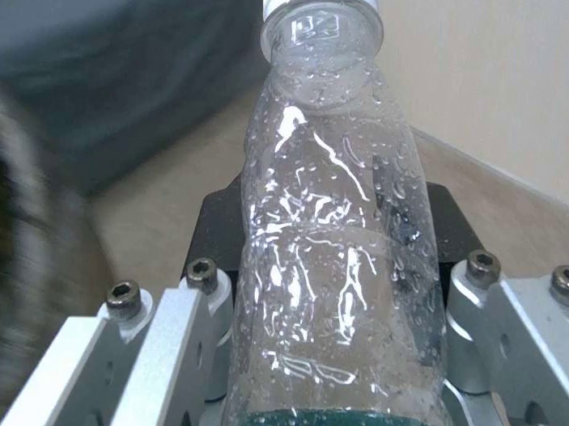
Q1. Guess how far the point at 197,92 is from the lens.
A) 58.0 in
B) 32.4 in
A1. B

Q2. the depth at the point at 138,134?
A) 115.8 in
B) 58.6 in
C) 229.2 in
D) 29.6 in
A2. D

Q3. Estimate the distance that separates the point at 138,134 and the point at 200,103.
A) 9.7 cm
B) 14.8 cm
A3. B

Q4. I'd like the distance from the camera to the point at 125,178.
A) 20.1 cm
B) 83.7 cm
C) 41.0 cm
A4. B

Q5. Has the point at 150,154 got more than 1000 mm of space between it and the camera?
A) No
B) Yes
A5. A

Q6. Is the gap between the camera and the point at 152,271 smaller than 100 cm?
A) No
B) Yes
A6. B

